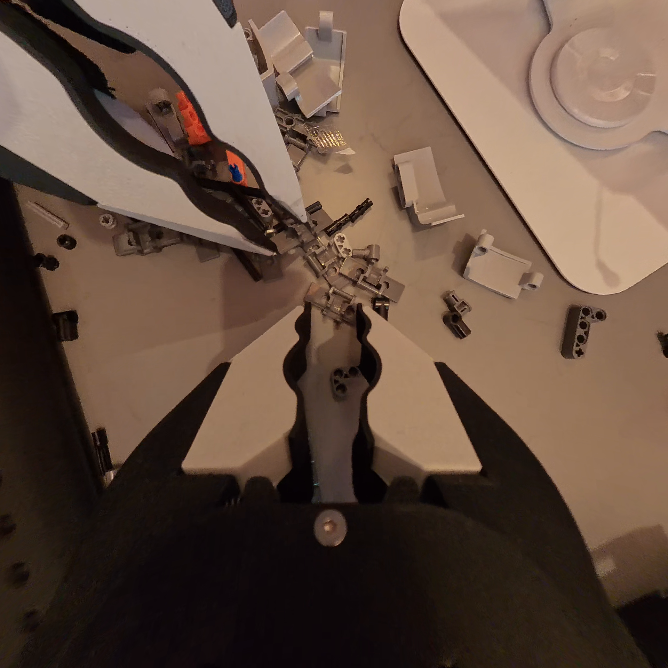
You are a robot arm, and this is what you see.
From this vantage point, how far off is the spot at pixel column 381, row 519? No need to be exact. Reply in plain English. The spot at pixel column 381, row 519 lies at roughly 51 millimetres from the camera.
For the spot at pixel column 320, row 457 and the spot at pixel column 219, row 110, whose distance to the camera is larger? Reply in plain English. Between the spot at pixel column 320, row 457 and the spot at pixel column 219, row 110, the one lying at greater depth is the spot at pixel column 320, row 457.
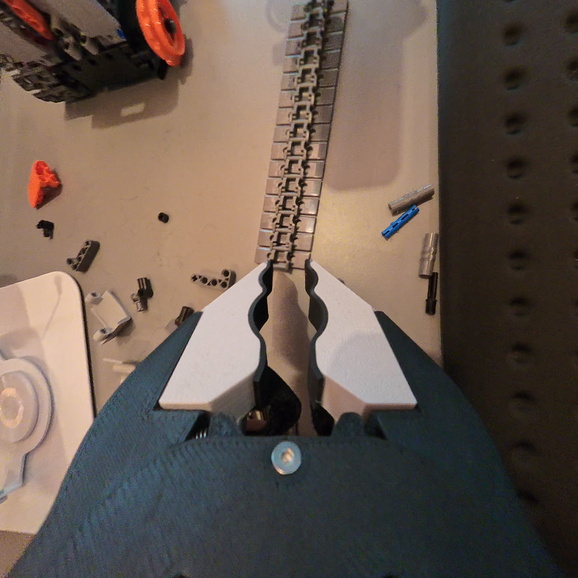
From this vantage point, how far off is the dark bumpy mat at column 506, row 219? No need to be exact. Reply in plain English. The dark bumpy mat at column 506, row 219 lies at roughly 116 millimetres from the camera.
